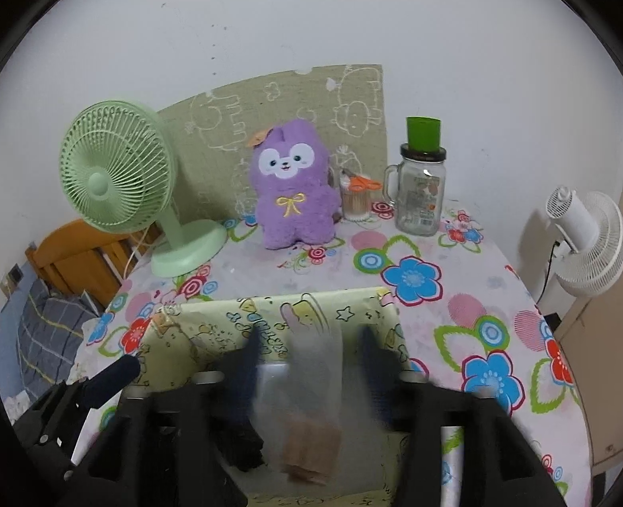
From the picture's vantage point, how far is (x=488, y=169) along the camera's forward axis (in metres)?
0.425

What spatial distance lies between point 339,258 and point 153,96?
495 millimetres

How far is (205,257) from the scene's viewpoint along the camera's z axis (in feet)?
1.327

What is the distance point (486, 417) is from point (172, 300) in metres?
0.395

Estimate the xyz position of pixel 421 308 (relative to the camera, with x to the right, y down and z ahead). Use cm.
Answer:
(12.9, 6.3, 26.1)

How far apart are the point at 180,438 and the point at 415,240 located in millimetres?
386

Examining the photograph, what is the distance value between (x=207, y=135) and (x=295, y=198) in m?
0.245

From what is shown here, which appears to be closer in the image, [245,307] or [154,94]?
[245,307]

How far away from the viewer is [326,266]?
1.143 ft

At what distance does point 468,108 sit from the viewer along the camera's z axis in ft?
1.165

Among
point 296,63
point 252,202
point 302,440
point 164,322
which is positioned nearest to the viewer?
point 302,440

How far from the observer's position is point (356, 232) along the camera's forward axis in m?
0.404

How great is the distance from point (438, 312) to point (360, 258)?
0.139 m

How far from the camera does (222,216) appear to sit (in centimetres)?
52.6

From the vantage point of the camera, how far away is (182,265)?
389 millimetres

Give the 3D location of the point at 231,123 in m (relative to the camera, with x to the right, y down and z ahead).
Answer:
(-0.152, -0.251, 0.406)

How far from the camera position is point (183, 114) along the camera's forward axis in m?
0.385

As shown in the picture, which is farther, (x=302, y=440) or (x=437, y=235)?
(x=437, y=235)

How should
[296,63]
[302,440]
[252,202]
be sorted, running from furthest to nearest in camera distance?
[252,202] > [296,63] > [302,440]

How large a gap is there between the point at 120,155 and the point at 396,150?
0.461 metres

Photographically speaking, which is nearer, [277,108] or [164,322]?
[164,322]

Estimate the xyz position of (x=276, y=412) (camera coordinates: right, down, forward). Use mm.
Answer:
(-31, 139, 183)

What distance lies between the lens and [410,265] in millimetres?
323
